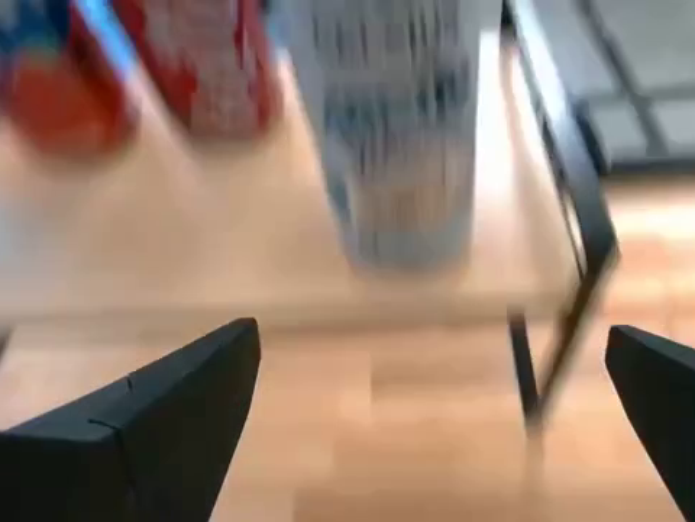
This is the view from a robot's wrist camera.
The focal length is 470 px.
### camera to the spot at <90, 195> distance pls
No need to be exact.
I'd say 0.26 m.

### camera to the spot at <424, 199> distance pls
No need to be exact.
I'd say 0.16 m.

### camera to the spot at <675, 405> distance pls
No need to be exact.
I'd say 0.08 m.

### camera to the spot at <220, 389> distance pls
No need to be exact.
I'd say 0.09 m.

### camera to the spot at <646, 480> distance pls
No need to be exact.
I'd say 0.25 m.

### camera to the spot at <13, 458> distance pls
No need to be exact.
I'd say 0.05 m.

